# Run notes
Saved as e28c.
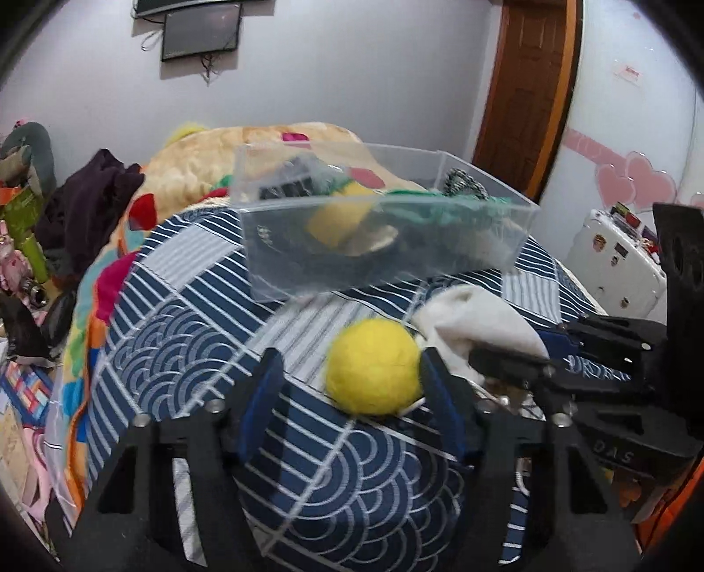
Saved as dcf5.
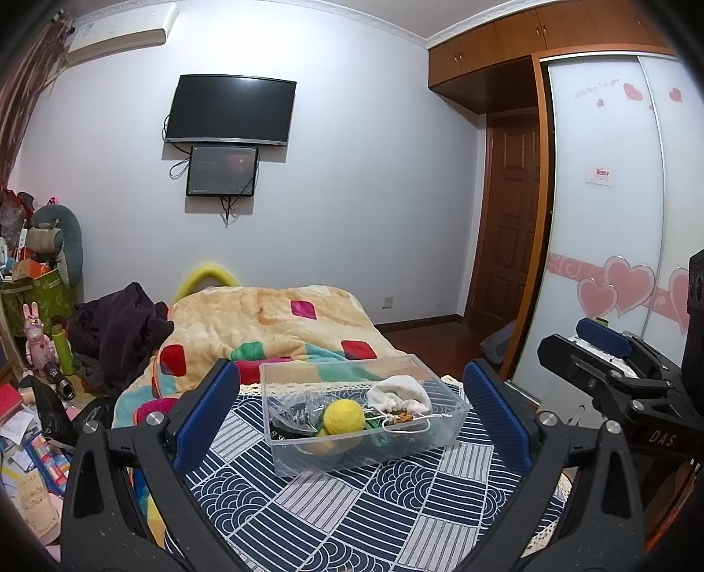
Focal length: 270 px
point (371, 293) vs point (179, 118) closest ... point (179, 118)
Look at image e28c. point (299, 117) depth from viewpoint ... 133.8 cm
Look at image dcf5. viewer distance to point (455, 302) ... 249.2 cm
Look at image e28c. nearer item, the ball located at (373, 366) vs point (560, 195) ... the ball located at (373, 366)
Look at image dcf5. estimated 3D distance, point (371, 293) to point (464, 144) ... 156.3 cm
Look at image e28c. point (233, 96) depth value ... 107.6 cm
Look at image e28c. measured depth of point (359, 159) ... 29.0 cm
